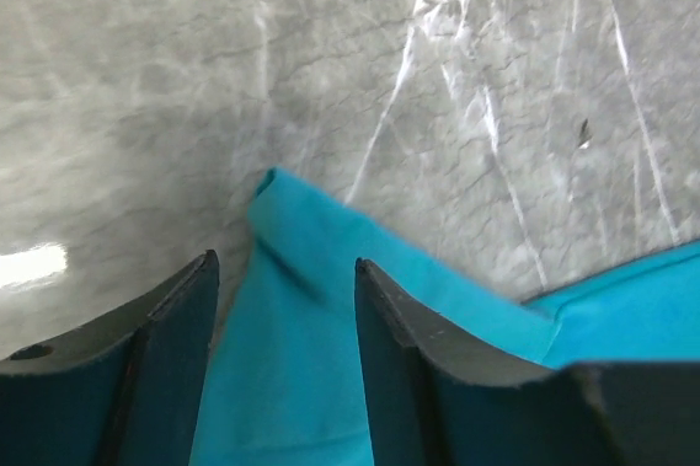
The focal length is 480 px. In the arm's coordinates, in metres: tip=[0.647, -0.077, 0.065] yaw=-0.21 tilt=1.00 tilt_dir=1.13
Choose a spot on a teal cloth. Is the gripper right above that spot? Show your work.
Teal cloth: pixel (283, 432)
Spot straight below the gripper: (254, 263)
Gap right in the picture ≈ 0.013 m
Gap up in the picture ≈ -0.066 m
Picture right, in the arm's axes = (cos(yaw), sin(yaw)) = (cos(-0.21), sin(-0.21)) = (0.978, -0.208)
Picture up, in the arm's axes = (-sin(yaw), cos(yaw)) = (0.208, 0.978)
Move = gap right × picture right + gap up × picture up = 0.013 × (0.978, -0.208) + (-0.066) × (0.208, 0.978) = (-0.001, -0.067) m
New position = tip + move = (0.647, -0.077) + (-0.001, -0.067) = (0.646, -0.144) m
Distance to move = √((-0.001)² + (-0.067)²) = 0.067 m
Lined up (within 0.02 m)? 0.067 ≥ 0.02, so no
